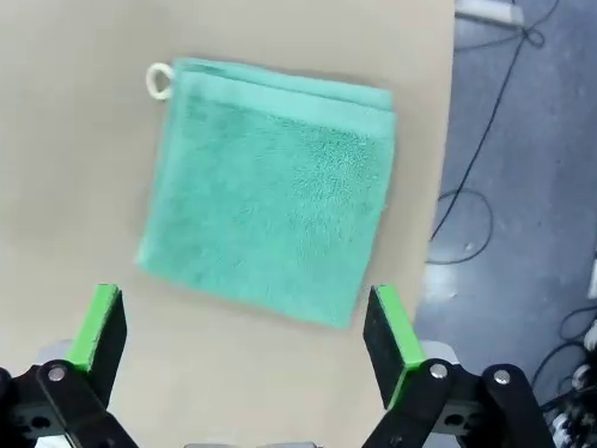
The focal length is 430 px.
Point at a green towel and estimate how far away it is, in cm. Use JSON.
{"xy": [274, 165], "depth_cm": 31.3}
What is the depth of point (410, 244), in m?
0.326
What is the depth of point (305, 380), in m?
0.343
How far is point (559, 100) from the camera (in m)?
1.086
